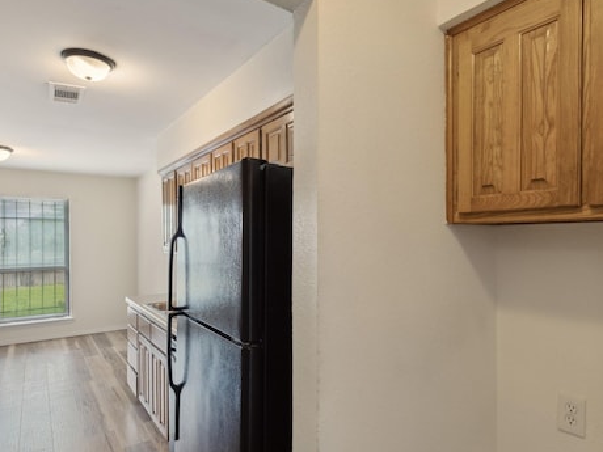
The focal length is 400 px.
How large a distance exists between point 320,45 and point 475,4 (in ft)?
1.59

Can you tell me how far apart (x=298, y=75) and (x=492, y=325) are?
1.03 metres

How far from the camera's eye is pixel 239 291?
124cm

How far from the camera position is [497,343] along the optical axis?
4.38ft

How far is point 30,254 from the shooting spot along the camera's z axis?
5.92 metres

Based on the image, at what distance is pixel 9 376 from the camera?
4.43 meters

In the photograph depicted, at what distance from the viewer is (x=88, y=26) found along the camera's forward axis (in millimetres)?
1923

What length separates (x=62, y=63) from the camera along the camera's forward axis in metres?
2.32

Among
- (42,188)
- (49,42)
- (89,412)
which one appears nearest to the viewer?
(49,42)

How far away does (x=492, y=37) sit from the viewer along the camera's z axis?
3.65 ft

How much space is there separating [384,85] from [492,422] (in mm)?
1167

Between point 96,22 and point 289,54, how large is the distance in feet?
2.83

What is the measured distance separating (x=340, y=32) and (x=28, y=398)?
434cm

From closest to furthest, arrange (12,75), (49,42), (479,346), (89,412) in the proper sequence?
(479,346) → (49,42) → (12,75) → (89,412)

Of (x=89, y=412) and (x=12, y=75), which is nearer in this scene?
(x=12, y=75)

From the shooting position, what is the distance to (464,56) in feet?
3.91

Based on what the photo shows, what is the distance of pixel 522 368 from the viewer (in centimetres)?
127

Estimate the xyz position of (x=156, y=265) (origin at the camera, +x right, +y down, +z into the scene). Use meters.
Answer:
(-1.94, 0.54, 5.55)

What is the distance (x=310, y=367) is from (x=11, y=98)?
300 cm

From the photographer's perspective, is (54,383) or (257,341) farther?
(54,383)

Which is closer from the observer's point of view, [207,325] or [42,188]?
[207,325]

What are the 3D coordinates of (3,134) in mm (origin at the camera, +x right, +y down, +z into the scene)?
(-2698, -827, 3864)

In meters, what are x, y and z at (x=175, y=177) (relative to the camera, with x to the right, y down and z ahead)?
(-1.11, -0.42, 3.65)
